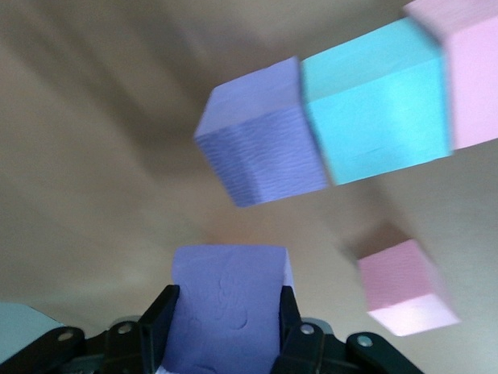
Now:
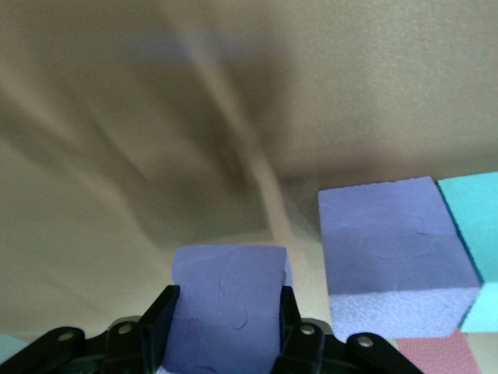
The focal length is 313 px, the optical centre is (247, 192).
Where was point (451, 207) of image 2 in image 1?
[303, 71]
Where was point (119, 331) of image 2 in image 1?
on the gripper
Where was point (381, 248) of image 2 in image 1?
[240, 104]
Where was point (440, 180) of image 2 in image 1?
[305, 59]
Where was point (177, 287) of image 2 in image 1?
on the gripper
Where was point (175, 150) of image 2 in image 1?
[95, 63]
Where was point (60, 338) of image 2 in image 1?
on the gripper
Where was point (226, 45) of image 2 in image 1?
out of view
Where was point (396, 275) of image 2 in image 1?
[242, 114]
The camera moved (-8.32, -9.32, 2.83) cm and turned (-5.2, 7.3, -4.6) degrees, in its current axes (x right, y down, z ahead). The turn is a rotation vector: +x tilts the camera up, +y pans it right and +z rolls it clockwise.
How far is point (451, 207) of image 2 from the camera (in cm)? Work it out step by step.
Match in image 1: (303, 71)
Lens distortion: small
Corrected for the turn = (303, 71) rotated by (5.2, -7.3, 4.6) degrees = (275, 43)
Shift in x = 275 − 451 = -176 px
Pixels from centre = 275 − 247 = 28 px
Depth = (focal length × move right − pixels from centre × move ahead) ÷ shift = (313 × (-8.32) − 28 × 2.83) ÷ (-176) = (-2604.16 − 79.24) ÷ (-176) = -2683.4 ÷ (-176) = 15.2 cm
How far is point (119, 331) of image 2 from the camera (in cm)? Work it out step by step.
Match in image 1: it moves with the camera, so can't triangulate
Estimated depth ≈ 11.3 cm
